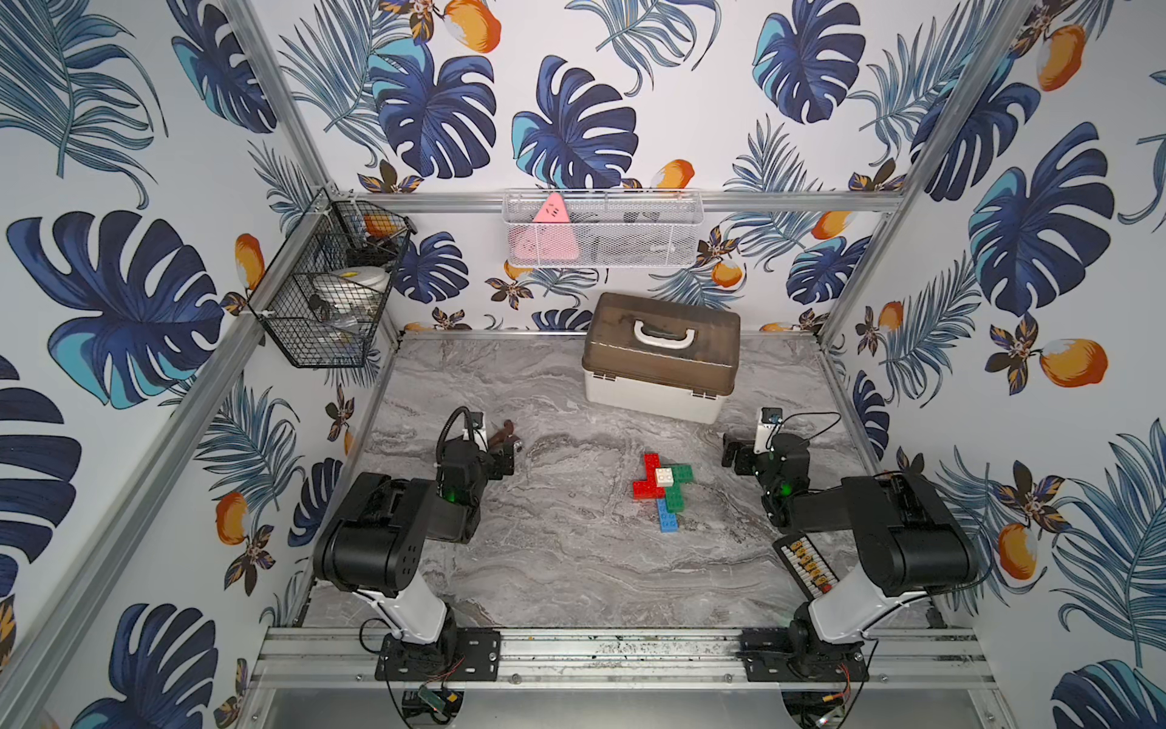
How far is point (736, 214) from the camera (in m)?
0.999
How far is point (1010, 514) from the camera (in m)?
0.714
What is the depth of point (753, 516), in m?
0.917
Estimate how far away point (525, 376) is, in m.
1.151
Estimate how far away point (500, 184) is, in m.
0.949
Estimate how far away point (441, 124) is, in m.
0.845
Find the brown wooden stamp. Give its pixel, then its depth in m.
(500, 437), 1.005 m
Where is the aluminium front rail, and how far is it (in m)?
(289, 658), 0.780 m
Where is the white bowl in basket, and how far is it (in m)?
(345, 288), 0.811 m
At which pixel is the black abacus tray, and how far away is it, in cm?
(800, 554), 85.1 cm
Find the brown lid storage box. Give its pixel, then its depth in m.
(642, 357), 0.928 m
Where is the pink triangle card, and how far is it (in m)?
(551, 236), 0.911 m
